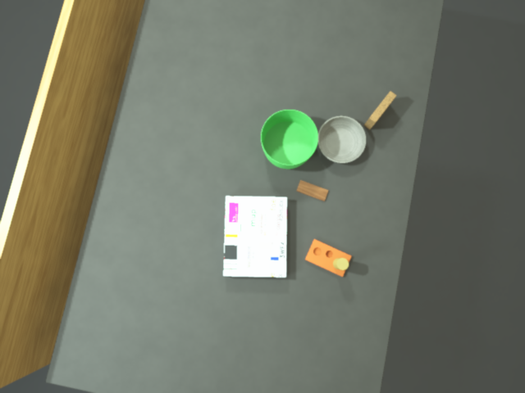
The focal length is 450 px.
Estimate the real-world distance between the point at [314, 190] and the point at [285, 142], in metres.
0.151
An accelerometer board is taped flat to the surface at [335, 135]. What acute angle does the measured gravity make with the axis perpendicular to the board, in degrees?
1
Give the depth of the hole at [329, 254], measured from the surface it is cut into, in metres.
0.009
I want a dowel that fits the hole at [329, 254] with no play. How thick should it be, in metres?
0.019
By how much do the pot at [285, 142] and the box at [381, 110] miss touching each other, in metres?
0.140
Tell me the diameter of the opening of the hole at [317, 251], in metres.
0.021
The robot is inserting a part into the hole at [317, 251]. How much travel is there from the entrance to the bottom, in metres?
0.008
